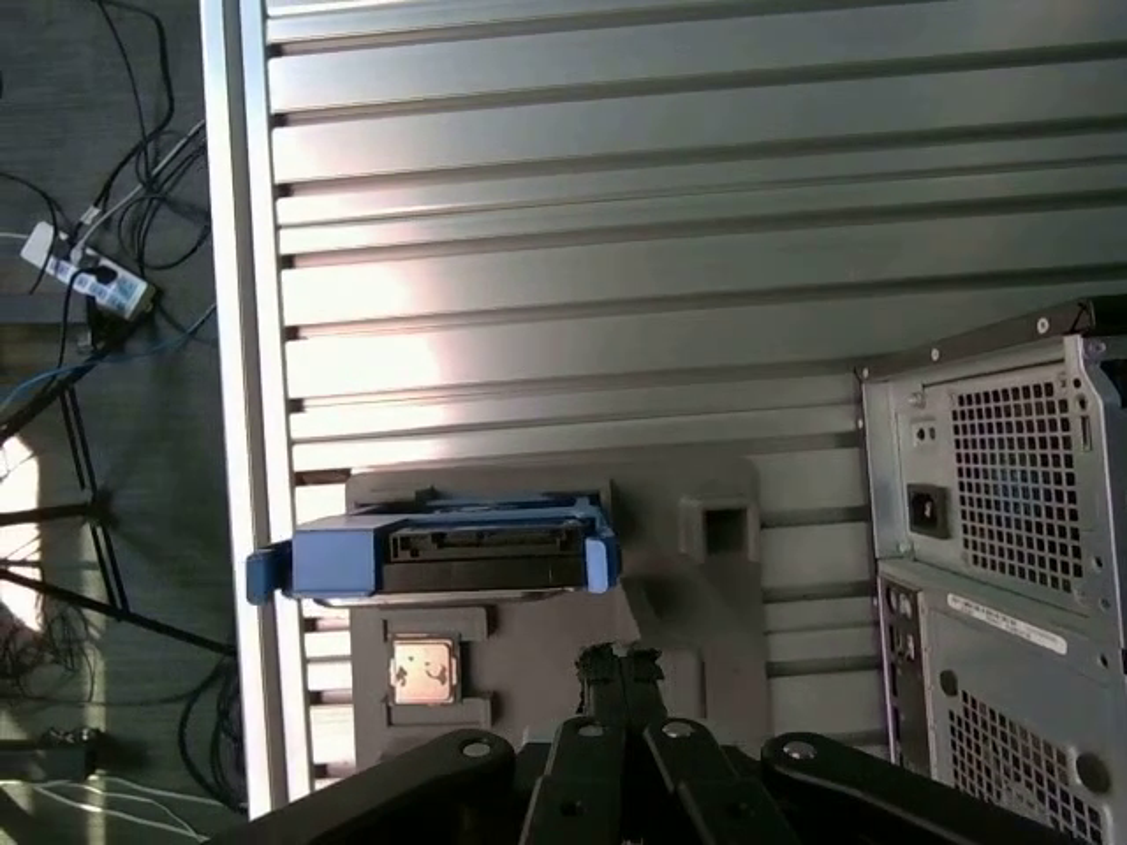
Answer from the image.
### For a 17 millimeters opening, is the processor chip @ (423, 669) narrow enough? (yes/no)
no

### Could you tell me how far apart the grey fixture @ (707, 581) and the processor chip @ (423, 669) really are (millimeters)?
154 millimeters

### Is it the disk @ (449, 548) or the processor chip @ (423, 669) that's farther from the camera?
the processor chip

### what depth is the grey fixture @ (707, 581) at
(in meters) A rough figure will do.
0.37 meters

